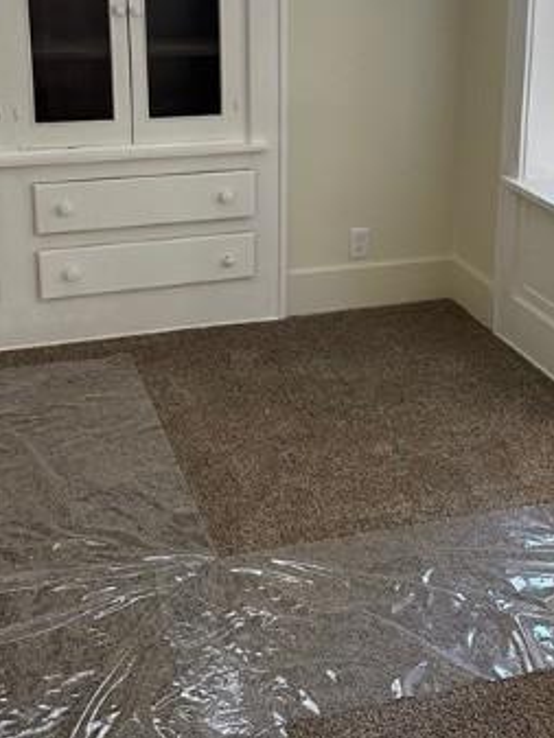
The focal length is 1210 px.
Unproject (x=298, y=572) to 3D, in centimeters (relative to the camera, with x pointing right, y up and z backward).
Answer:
(6, -47, -297)

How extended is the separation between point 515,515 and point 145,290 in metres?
1.70

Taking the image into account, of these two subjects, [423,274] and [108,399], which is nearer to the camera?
[108,399]

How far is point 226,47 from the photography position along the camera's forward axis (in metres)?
4.09

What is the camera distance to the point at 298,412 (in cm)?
377

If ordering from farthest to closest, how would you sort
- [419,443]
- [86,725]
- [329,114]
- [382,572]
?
1. [329,114]
2. [419,443]
3. [382,572]
4. [86,725]

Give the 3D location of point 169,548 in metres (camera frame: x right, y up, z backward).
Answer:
(-0.25, -0.42, -3.08)

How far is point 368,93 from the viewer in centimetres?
431

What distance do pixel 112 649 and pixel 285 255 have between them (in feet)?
6.63

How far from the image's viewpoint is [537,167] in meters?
4.06

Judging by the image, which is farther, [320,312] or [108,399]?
[320,312]

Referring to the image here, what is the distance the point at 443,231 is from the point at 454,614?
2119 mm

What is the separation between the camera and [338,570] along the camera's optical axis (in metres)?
2.97

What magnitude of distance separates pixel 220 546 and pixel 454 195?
78.7 inches

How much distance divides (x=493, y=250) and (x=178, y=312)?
1.15m

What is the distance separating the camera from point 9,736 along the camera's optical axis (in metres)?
2.49

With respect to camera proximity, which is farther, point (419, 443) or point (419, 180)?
point (419, 180)

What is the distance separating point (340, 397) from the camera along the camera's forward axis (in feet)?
12.7

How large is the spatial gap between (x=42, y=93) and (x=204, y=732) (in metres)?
2.30

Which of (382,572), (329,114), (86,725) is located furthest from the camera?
(329,114)

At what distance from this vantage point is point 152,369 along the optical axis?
4088 mm

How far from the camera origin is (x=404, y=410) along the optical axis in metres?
3.77

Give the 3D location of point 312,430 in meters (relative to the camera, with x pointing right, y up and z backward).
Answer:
(0.11, -0.18, -3.66)
